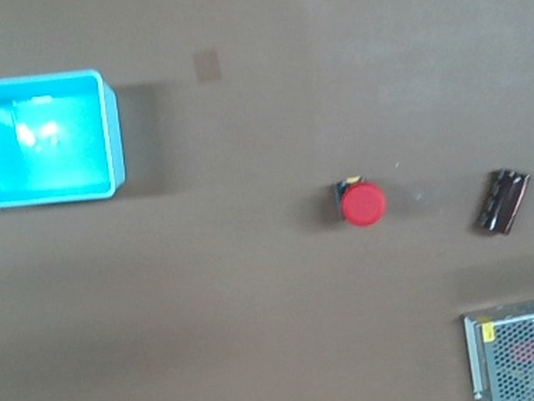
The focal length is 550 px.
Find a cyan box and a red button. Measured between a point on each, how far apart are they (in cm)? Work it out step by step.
Cyan box: at (31, 138), depth ≈ 54.1 cm
Red button: at (362, 204), depth ≈ 47.2 cm
Difference in the image plane ≈ 32.4 cm
Depth difference = 54.1 - 47.2 = 6.9 cm
Distance = √(difference in the image plane² + depth difference²) = √(32.4² + 6.9²) = 33.1 cm
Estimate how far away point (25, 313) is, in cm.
57.0
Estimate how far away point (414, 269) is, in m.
0.558
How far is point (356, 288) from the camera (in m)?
0.562
